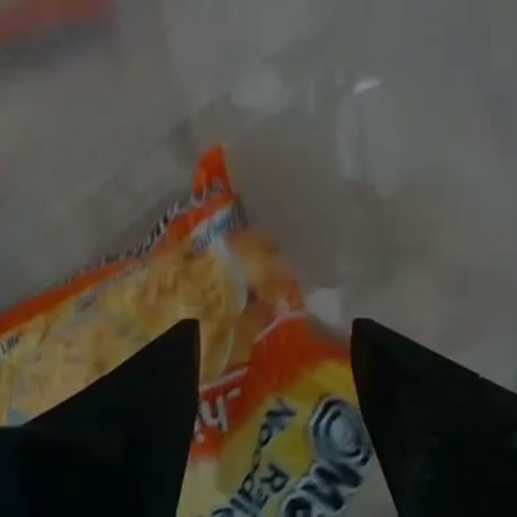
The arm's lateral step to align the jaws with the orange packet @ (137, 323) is 0.041 m left.
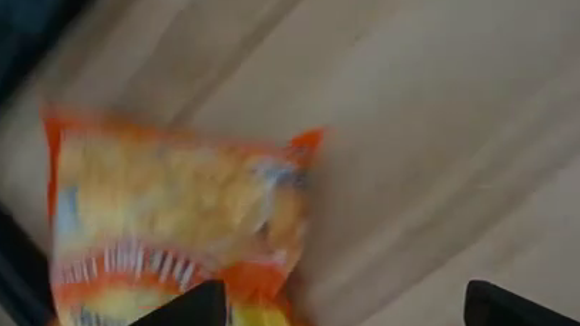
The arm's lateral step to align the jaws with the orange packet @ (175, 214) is 0.060 m left.
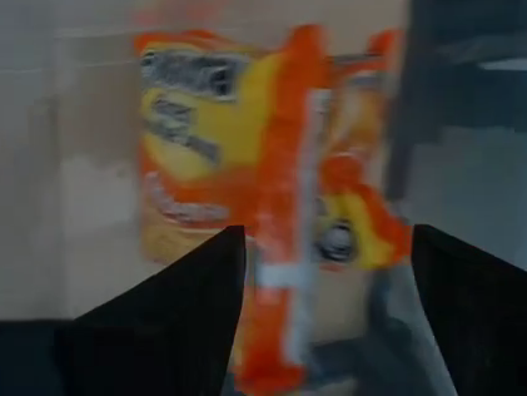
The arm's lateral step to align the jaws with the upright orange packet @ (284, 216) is 0.014 m left.
